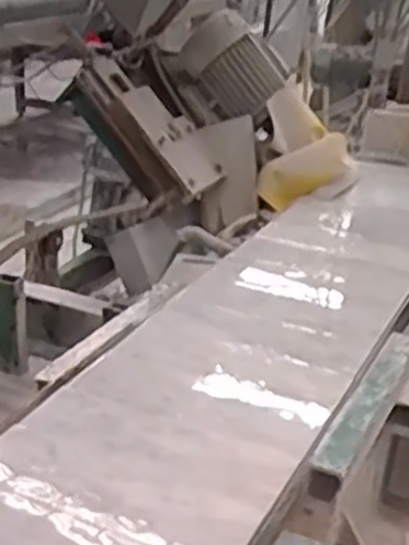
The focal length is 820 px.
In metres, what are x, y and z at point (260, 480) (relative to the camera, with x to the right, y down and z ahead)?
(0.057, 0.212, 0.828)

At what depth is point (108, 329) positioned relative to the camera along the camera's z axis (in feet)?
3.735

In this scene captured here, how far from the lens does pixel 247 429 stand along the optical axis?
0.924 m

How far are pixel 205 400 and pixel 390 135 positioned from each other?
1.156 meters

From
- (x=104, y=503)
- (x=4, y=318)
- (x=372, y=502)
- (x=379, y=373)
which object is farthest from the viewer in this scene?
(x=4, y=318)

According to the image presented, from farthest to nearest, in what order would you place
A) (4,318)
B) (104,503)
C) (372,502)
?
1. (4,318)
2. (372,502)
3. (104,503)

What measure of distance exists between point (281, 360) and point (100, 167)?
1.725 m

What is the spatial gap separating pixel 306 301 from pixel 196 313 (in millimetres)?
158

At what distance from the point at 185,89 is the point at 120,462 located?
3.572ft

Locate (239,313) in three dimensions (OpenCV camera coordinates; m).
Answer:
(0.049, 0.060, 1.200)

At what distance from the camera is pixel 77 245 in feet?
8.897

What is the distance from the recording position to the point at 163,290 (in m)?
1.272

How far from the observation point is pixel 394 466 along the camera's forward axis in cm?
132.1

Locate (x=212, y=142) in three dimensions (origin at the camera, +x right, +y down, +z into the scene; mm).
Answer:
(12, -264, 1733)

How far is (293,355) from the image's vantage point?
1.094 metres

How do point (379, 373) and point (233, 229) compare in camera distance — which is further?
point (233, 229)

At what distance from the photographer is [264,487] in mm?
822

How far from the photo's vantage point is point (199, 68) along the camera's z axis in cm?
175.1

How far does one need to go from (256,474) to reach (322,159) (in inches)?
38.59

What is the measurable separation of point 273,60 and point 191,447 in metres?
1.102

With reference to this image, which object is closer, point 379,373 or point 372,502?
point 379,373

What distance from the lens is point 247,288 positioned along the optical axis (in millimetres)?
1247
